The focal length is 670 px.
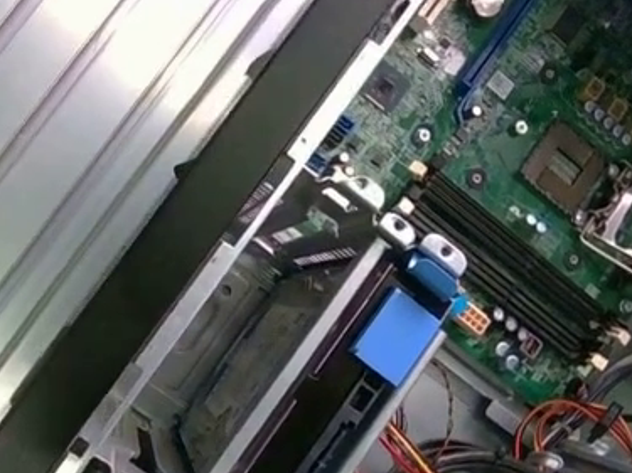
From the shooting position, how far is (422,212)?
371mm

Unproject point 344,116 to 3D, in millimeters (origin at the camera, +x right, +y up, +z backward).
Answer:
(14, 62, -363)

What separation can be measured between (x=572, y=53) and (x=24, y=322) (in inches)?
13.38

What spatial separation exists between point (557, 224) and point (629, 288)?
0.059 meters

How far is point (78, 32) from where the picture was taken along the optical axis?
0.352 m

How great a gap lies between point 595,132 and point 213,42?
0.224 metres

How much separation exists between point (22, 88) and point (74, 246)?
0.285 ft

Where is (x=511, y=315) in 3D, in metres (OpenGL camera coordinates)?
(0.107, -0.045, -0.384)

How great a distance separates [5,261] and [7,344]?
0.142ft

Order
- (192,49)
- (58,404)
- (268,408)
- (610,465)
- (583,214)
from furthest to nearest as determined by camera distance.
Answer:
(583,214), (192,49), (610,465), (268,408), (58,404)

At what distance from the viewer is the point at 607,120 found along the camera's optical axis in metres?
0.404

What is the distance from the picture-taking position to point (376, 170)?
0.371m

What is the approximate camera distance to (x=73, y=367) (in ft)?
0.573

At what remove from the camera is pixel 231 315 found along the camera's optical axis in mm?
358

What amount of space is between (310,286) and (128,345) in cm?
12.5

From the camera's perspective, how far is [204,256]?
18.8cm

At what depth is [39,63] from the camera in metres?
0.345

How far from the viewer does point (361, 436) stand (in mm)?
222

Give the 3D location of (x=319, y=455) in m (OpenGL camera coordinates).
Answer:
(0.001, -0.071, -0.213)

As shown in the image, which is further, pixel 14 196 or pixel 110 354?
pixel 14 196

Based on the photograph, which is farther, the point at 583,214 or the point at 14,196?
the point at 583,214

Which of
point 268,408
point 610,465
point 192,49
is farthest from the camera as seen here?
point 192,49

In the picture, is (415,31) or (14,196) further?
(415,31)
